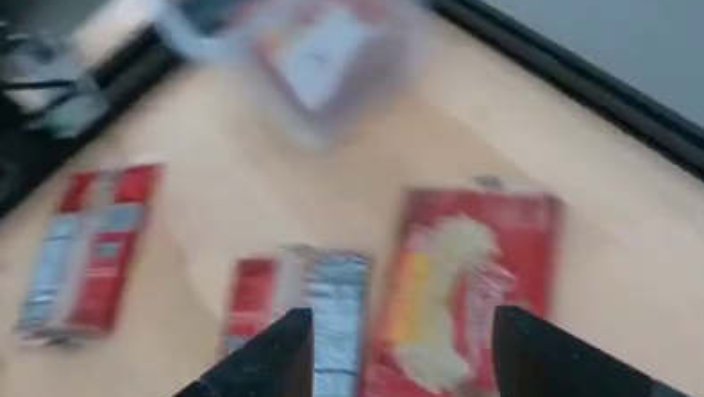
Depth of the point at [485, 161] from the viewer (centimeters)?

41.5 centimeters

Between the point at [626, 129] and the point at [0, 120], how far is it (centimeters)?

52.2 centimeters

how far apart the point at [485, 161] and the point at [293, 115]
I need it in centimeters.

14.1 centimeters

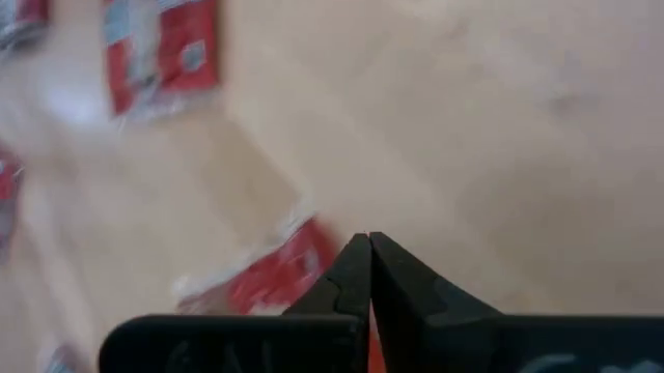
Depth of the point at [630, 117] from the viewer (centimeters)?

10.6 centimeters

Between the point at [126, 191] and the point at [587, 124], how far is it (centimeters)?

26.2 centimeters

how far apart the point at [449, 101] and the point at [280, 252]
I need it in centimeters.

10.1 centimeters

